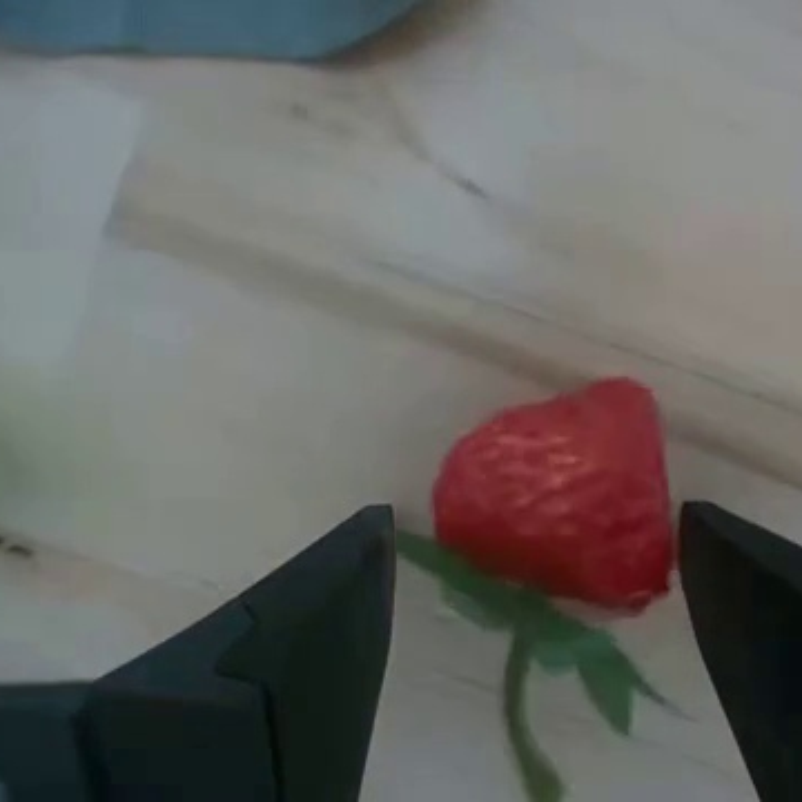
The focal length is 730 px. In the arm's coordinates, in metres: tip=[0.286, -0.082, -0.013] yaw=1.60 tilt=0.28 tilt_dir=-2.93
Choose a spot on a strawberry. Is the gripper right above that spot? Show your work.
Strawberry: pixel (560, 495)
Going straight down, the gripper lands at: (540, 529)
Offset right in the picture ~ 0.002 m
Offset up in the picture ~ 0.008 m
Picture right, in the arm's axes = (cos(yaw), sin(yaw)) = (cos(1.60), sin(1.60)) = (-0.029, 1.000)
Picture up, in the arm's axes = (-sin(yaw), cos(yaw)) = (-1.000, -0.029)
Move = offset right * picture right + offset up * picture up = 0.002 * (-0.029, 1.000) + 0.008 * (-1.000, -0.029) = (-0.008, 0.002) m
New position = tip + move = (0.286, -0.082) + (-0.008, 0.002) = (0.278, -0.080) m
Length of the move = sqrt((-0.008)**2 + 0.002**2) = 0.008 m
Lined up (within 0.02 m)? 0.008 < 0.02, so yes
